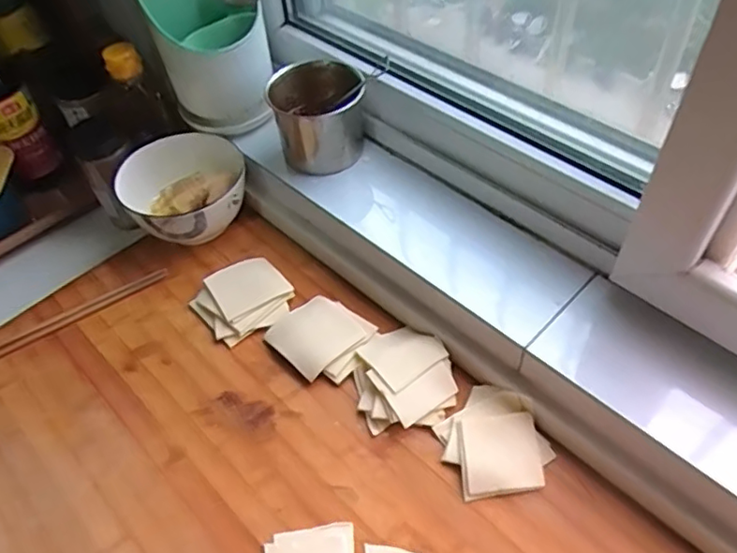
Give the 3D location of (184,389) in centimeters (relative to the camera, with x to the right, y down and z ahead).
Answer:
(-16.0, 9.8, 52.3)

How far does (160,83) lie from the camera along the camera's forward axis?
2.034 feet

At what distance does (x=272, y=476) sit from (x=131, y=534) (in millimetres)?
110

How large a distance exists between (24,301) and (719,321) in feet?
2.082

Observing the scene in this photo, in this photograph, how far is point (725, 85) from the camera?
0.334 metres

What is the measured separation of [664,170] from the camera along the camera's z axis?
392 mm

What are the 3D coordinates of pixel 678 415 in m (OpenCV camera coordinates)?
(0.425, 0.190, 0.818)

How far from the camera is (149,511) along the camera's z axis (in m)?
0.459

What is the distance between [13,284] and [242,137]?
280mm

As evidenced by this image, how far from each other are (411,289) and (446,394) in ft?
0.376

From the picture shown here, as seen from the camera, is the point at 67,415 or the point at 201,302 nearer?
the point at 67,415

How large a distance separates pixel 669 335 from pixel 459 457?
21.2 centimetres

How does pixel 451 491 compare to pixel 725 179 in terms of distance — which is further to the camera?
pixel 451 491

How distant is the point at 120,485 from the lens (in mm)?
471

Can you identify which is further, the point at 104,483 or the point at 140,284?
the point at 140,284

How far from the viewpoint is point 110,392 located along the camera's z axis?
1.726ft

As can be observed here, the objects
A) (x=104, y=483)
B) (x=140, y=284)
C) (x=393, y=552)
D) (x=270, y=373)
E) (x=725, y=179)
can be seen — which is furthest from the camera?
(x=140, y=284)

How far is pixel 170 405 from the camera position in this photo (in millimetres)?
514

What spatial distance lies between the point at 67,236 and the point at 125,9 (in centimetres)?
33.9

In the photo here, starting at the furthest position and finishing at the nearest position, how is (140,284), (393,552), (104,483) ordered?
(140,284), (104,483), (393,552)

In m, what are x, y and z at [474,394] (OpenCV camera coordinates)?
(0.089, 0.098, 0.501)

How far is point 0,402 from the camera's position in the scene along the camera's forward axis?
52.8 cm

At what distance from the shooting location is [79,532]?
45.1cm
